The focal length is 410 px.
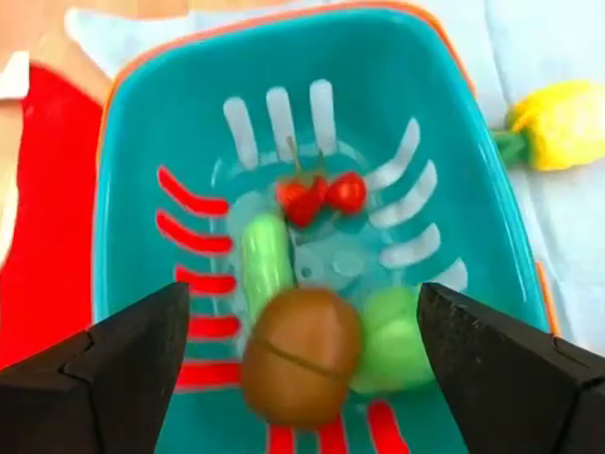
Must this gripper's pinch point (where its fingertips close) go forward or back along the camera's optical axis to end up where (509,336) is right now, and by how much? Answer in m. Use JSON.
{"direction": "back", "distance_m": 0.034}

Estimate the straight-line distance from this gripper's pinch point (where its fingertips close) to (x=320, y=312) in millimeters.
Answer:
67

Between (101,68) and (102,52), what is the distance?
15 mm

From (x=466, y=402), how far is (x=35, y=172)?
1.016 ft

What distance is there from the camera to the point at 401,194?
0.251m

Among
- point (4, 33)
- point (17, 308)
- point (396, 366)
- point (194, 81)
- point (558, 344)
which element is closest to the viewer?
point (558, 344)

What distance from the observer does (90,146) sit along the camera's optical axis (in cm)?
28.4

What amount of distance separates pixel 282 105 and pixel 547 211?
16.6cm

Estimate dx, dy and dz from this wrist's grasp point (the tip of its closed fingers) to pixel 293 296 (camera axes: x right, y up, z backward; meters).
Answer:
(-0.006, -0.011, -0.071)

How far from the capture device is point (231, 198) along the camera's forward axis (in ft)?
0.863

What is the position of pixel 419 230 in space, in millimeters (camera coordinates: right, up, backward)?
(65, -2, -236)

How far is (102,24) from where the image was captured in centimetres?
32.1

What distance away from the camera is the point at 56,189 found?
0.902 feet

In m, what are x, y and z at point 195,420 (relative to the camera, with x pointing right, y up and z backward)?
(-0.050, -0.090, -0.185)

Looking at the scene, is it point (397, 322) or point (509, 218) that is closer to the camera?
point (509, 218)

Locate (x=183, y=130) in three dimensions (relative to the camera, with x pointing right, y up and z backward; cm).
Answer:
(-6.8, 5.5, -23.0)

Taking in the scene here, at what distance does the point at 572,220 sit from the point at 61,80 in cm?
36.6

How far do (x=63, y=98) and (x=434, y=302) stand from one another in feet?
1.035

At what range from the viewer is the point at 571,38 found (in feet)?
0.951

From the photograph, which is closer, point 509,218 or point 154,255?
point 509,218

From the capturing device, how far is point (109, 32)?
0.319m

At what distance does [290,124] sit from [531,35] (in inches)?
7.11

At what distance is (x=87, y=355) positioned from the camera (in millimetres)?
61

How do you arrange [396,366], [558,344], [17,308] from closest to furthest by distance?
[558,344] → [396,366] → [17,308]

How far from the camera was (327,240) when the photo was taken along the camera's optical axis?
25.0 centimetres

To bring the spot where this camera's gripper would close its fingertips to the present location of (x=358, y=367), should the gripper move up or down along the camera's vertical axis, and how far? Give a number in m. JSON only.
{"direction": "down", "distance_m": 0.043}
